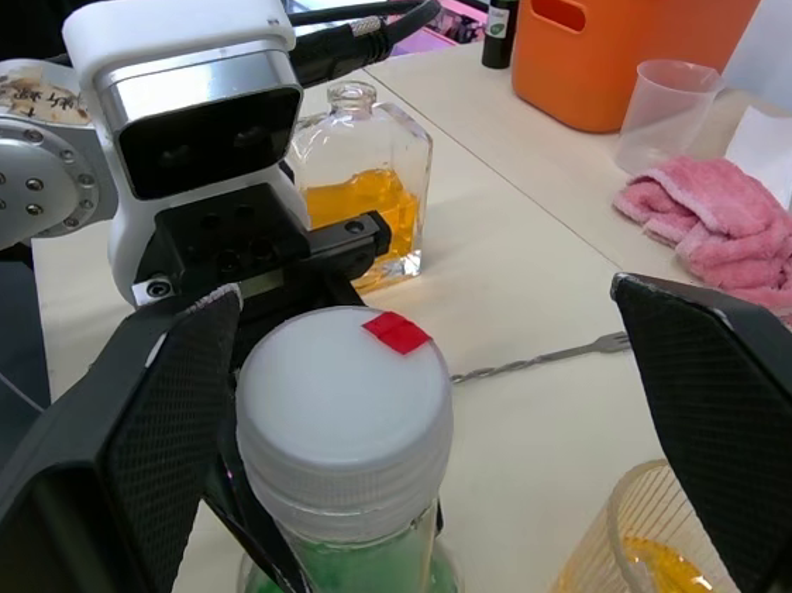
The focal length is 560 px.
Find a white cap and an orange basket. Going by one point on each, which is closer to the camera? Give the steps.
White cap: pixel (344, 419), depth ≈ 8.8 cm
Orange basket: pixel (605, 7), depth ≈ 50.2 cm
Compare the depths: 8.8 < 50.2
Closer: white cap
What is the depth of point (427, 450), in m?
0.089
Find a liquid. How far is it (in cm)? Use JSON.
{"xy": [376, 189], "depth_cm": 34.0}
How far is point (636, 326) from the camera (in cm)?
9.3
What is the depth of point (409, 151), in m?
0.336
